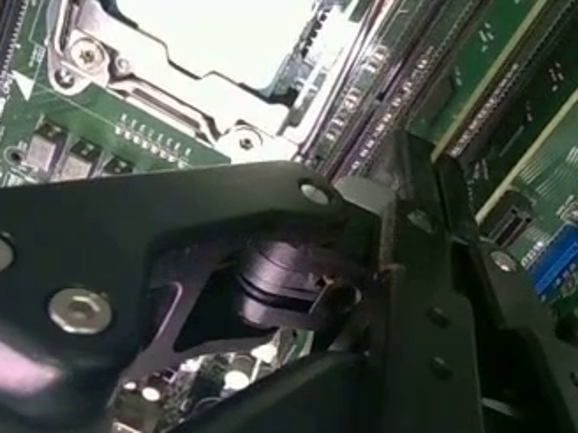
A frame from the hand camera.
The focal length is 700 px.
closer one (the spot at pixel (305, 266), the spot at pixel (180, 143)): spot at pixel (305, 266)
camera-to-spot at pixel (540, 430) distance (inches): 3.4
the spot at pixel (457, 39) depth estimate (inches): 6.7
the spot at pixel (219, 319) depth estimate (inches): 4.2
